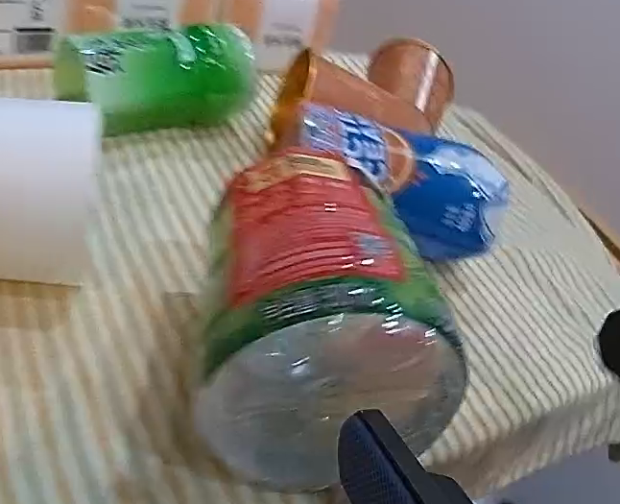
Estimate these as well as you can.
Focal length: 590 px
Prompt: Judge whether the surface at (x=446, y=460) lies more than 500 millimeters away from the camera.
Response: No

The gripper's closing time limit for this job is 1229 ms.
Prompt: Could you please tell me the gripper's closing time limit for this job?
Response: The gripper's closing time limit is 1229 ms.

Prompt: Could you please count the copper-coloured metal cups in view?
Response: There are two copper-coloured metal cups.

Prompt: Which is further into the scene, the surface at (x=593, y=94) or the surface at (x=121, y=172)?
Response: The surface at (x=593, y=94)

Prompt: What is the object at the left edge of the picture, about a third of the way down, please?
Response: A plain white cylinder

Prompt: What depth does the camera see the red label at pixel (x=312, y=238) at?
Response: 176 millimeters

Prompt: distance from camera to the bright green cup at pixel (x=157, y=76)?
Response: 319 millimeters

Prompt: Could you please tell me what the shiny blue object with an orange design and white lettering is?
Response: A drink can

